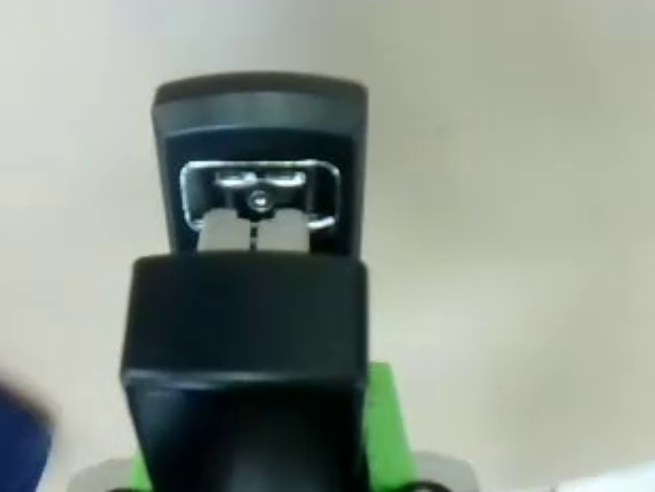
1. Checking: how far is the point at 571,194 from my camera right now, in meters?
about 0.24 m
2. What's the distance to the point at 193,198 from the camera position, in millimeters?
about 124 mm
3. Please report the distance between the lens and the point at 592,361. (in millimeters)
about 281 mm
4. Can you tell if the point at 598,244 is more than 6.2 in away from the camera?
yes
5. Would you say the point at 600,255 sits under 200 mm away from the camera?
no
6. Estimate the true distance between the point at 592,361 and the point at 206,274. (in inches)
about 9 in
